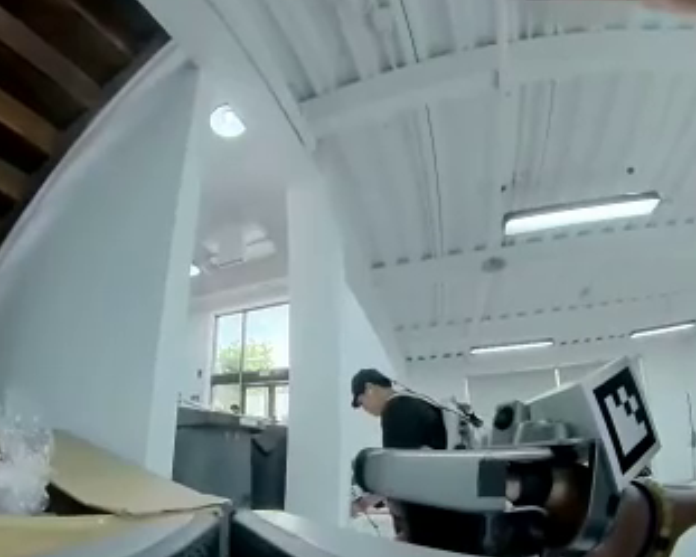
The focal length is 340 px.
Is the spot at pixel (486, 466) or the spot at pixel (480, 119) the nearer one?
the spot at pixel (486, 466)
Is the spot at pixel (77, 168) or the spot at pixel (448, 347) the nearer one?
the spot at pixel (77, 168)
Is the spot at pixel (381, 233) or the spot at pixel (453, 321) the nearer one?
the spot at pixel (381, 233)
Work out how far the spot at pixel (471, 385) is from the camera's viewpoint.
5.12 m
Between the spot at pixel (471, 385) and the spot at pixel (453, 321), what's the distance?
1.04 m
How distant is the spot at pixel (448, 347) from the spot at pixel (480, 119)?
3.37 m
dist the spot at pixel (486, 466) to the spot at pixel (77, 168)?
1.98 m
